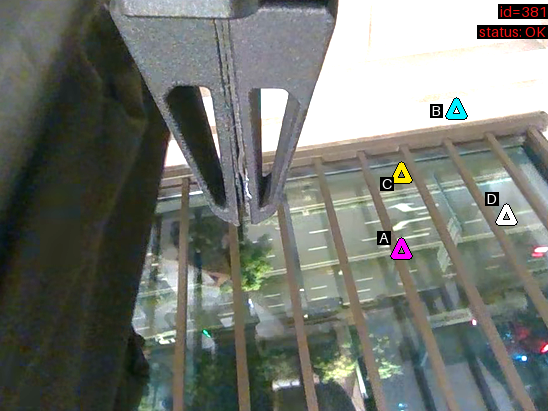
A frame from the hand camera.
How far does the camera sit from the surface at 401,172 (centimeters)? 113.0
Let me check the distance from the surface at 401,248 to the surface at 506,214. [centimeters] 28.5
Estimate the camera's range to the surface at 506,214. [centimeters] 100.6
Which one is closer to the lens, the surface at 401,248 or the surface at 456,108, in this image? surface at 401,248
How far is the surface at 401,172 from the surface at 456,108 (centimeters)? 24.2
